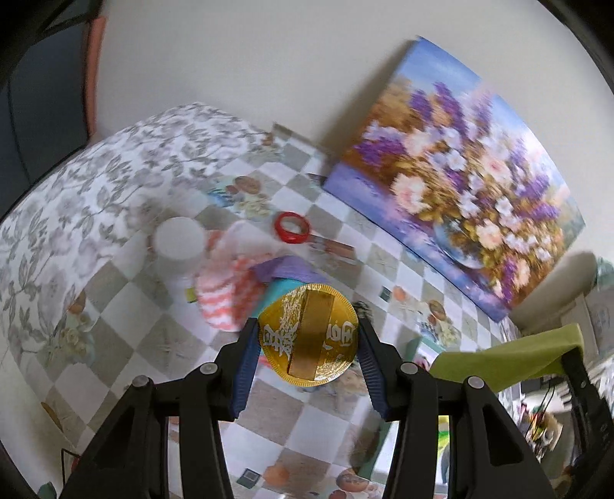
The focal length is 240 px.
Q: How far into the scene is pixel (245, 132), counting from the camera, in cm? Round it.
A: about 49 centimeters
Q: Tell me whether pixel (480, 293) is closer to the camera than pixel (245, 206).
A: nope
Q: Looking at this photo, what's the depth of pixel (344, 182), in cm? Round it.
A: about 45 centimeters
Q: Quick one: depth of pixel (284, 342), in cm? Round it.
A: about 11 centimeters
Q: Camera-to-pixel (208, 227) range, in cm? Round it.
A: about 32 centimeters
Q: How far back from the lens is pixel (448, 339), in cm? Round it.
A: about 38 centimeters
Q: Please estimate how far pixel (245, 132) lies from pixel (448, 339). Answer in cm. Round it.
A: about 64 centimeters
